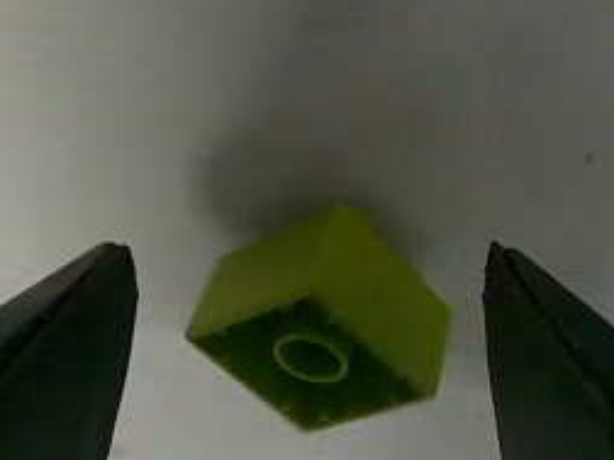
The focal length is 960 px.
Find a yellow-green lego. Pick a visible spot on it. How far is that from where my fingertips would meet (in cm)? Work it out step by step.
Where the fingertips would meet: at (308, 269), depth ~ 14.9 cm
Yellow-green lego: at (313, 312), depth ~ 14.8 cm
Ahead = object depth - fingertip depth = 14.8 - 14.9 = -0.1 cm
Right of the fingertips ~ 0.1 cm
Down from the fingertips ~ 0.7 cm
Distance = sqrt(ahead**2 + right**2 + down**2) = sqrt((-0.1)**2 + 0.1**2 + 0.7**2) = 0.7 cm
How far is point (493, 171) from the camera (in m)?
0.16
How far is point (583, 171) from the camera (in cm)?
16.0
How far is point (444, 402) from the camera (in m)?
0.20
